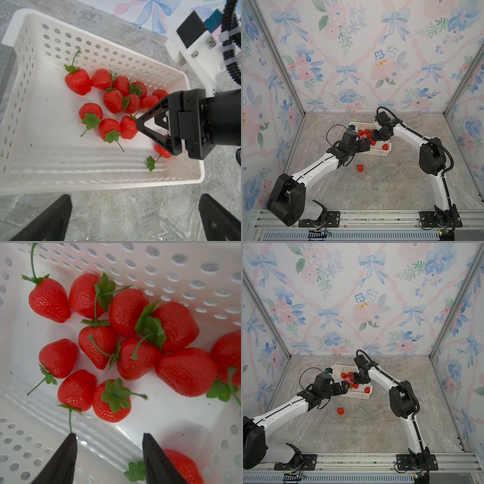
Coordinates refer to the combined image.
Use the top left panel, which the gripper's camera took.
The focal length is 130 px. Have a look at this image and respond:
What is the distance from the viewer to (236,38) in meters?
0.120

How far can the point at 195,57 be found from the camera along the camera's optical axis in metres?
0.144

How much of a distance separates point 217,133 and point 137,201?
18.3 centimetres

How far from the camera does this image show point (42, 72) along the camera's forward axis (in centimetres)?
25.9

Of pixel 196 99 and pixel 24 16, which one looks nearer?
pixel 196 99

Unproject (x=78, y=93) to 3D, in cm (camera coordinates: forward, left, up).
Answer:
(25.9, 7.5, 4.6)

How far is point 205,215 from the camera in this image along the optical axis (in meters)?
0.079

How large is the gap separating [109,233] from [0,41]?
0.344 meters

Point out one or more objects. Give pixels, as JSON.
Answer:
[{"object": "basket", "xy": [71, 188]}]

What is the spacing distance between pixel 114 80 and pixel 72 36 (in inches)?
3.87

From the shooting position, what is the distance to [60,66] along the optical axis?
27.4 centimetres

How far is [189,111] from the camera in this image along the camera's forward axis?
0.125 meters

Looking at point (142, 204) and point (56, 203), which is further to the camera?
point (142, 204)

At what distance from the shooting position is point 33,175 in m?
0.205

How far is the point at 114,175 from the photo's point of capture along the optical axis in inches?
9.50

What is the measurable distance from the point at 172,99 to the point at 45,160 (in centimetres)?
19.8

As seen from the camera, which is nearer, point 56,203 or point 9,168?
point 56,203

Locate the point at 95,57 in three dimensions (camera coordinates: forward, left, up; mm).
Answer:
(254, 44, 107)
